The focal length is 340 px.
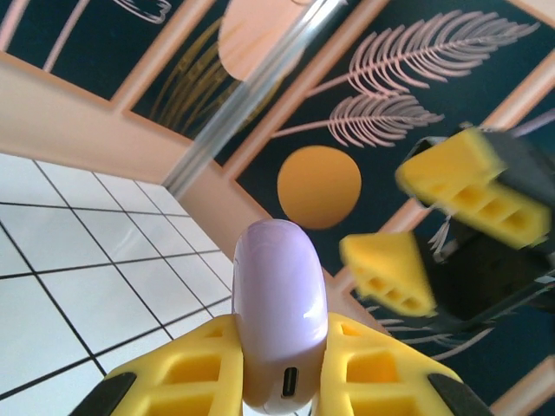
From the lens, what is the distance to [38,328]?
281 mm

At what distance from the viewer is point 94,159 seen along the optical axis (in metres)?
0.59

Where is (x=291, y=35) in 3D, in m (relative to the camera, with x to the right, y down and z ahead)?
(0.035, -0.378, 0.737)

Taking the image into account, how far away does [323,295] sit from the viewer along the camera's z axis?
79mm

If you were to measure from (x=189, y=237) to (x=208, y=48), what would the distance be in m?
0.34

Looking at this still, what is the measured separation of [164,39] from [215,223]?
39.2 cm

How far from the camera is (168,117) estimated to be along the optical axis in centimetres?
66.0

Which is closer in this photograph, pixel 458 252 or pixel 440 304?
pixel 440 304

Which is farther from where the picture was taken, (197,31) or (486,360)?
(486,360)

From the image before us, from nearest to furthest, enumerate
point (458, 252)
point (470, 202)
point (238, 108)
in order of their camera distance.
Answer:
1. point (470, 202)
2. point (458, 252)
3. point (238, 108)

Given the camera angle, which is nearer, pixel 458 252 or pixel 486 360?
pixel 458 252

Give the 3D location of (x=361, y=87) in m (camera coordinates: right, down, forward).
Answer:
(0.177, -0.255, 0.710)

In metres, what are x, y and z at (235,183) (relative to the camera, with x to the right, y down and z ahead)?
(-0.092, -0.061, 0.782)

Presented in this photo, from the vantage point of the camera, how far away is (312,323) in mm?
73

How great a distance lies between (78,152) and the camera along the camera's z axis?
55.3 cm

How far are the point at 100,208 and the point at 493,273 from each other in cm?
48.5

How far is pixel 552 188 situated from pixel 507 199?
2.1 cm

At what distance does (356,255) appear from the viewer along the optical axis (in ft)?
0.67

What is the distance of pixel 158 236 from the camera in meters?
0.55

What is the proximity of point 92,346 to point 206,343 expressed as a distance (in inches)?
11.44

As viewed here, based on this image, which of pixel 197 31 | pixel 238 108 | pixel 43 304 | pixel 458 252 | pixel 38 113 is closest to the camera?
pixel 458 252

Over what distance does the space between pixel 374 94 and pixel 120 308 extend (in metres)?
0.60

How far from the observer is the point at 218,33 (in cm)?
59.9
